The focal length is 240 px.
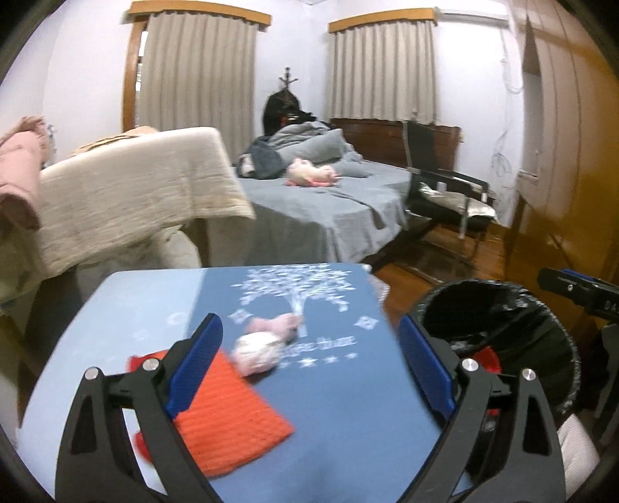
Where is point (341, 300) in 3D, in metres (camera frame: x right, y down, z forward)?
(0.049, 0.076, 0.384)

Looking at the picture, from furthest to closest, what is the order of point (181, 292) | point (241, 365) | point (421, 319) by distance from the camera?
point (181, 292), point (421, 319), point (241, 365)

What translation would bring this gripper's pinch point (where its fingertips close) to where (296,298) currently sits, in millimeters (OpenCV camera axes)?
(-25, 38, 256)

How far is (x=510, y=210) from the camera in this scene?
1.803 meters

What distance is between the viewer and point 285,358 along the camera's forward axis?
27.8 cm

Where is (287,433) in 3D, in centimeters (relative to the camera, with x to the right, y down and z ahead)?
(-2.3, 17.2, 17.9)

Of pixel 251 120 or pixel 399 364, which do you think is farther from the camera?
pixel 251 120

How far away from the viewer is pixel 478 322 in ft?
1.275

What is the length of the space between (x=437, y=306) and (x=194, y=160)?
27.13 inches

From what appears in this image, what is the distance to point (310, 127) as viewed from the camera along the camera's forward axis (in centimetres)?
162.5

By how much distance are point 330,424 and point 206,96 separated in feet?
9.611

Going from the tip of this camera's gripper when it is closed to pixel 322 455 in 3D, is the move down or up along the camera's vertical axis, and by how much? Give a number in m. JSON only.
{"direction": "down", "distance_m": 0.157}

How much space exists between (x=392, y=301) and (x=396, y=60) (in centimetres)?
272.4

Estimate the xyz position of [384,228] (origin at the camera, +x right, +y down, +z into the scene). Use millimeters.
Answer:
(399, -138, 1253)

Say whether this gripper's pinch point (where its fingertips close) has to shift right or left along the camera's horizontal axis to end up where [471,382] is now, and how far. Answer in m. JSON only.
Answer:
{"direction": "right", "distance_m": 0.053}

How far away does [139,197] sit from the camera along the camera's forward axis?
0.495 metres

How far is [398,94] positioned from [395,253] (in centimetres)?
198.9

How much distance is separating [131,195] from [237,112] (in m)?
2.526

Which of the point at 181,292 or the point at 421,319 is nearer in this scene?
the point at 421,319

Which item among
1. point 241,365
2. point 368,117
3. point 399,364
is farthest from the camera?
point 368,117

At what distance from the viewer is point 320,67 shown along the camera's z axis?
271.5cm

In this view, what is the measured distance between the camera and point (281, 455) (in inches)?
6.51

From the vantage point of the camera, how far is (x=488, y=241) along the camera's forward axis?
191.2cm

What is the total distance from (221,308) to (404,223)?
130.3cm

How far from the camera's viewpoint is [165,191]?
1.801 feet

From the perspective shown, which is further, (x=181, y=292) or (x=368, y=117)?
(x=368, y=117)

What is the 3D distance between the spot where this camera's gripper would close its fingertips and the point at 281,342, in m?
0.152
